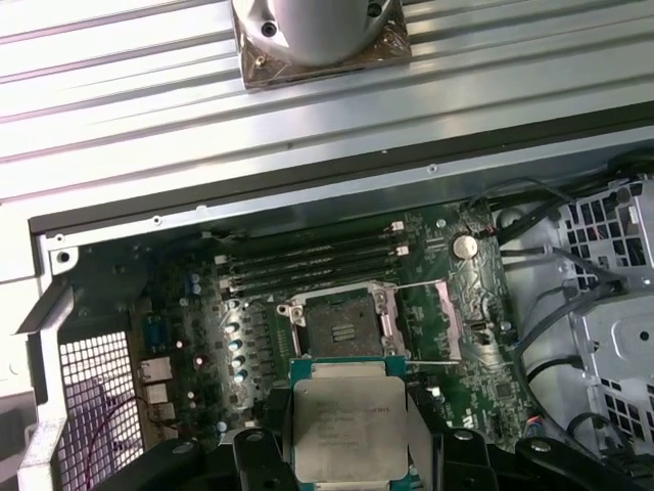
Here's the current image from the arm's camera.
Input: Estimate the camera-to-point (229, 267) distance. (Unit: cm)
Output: 33.8
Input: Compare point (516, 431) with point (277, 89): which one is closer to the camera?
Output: point (516, 431)
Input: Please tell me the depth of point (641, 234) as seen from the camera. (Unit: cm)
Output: 26.6
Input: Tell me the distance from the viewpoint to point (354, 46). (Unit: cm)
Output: 35.6
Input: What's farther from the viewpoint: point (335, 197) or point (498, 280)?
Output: point (498, 280)
